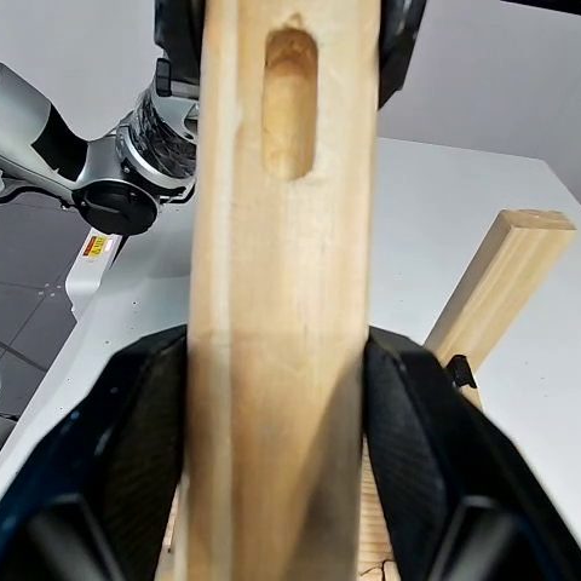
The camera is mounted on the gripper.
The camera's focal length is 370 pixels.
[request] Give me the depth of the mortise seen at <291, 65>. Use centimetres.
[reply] Looks like 8.5 cm.
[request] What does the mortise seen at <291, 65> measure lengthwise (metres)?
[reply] Around 0.033 m long.
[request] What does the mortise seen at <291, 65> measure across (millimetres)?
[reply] Probably around 12 mm.
